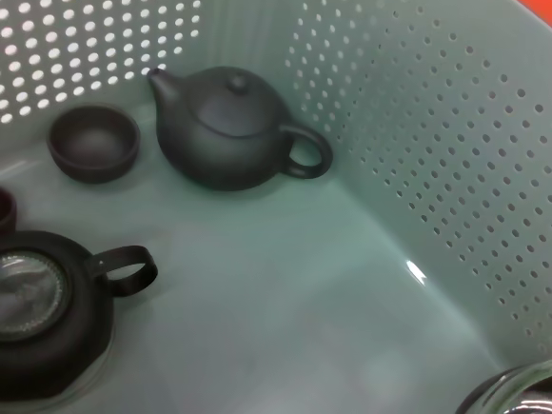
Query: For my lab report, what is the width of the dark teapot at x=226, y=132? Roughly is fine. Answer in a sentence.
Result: I'd say 0.09 metres.
